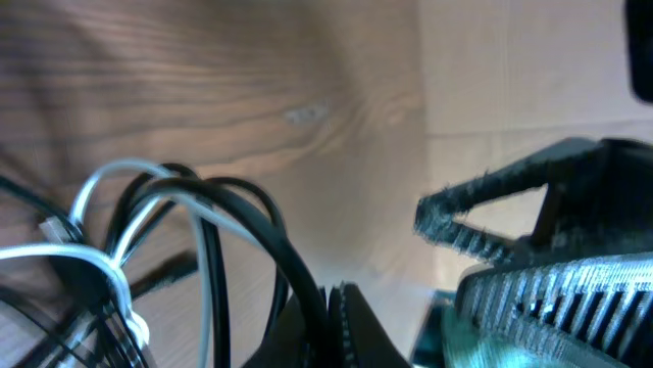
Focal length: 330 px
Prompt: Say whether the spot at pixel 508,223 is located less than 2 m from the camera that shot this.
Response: yes

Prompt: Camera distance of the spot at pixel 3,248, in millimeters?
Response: approximately 134 mm

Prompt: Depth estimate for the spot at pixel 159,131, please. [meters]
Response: approximately 0.195 m

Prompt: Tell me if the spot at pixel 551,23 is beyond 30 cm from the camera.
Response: yes

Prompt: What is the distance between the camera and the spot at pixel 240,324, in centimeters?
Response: approximately 25.1 cm

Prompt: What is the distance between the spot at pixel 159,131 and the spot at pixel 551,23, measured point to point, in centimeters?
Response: approximately 72.1 cm

